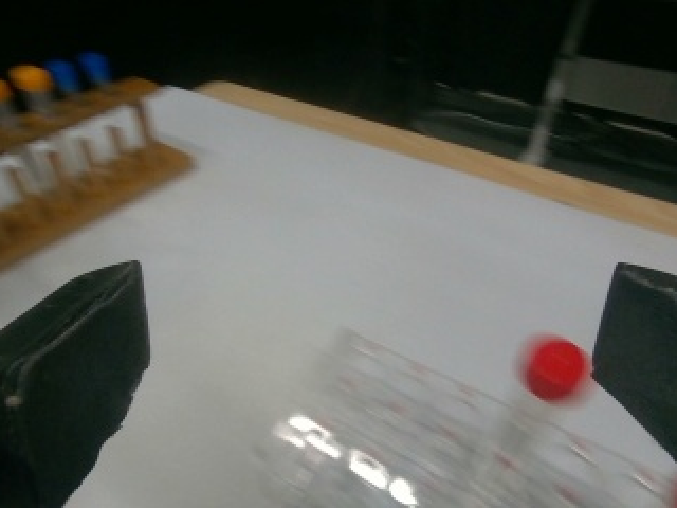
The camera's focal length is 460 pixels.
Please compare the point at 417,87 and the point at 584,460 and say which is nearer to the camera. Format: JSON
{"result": "point at 584,460"}
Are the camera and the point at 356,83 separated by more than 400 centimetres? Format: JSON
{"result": false}
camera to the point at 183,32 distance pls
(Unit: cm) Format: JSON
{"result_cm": 116.0}
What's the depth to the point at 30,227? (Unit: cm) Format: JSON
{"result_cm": 38.0}
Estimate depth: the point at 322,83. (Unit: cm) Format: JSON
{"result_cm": 170.8}
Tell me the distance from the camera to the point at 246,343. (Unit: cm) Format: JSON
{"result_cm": 31.5}
